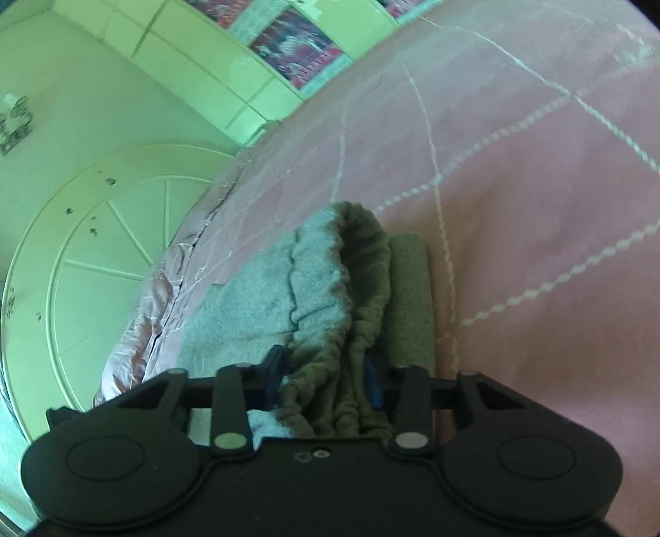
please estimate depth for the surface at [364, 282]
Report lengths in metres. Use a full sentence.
The surface at [364, 282] appears at a camera distance of 0.16 m.

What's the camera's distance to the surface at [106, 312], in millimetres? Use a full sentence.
In this image, the depth of the surface at [106, 312] is roughly 976 mm.

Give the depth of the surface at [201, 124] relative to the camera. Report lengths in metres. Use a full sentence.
In camera coordinates, the surface at [201, 124] has a depth of 1.73 m.

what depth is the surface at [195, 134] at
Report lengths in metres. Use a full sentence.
The depth of the surface at [195, 134] is 1.66 m.

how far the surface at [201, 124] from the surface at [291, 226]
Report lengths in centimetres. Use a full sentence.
A string stretched from the surface at [201, 124] to the surface at [291, 226] would measure 176 cm.

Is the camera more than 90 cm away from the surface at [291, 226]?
no

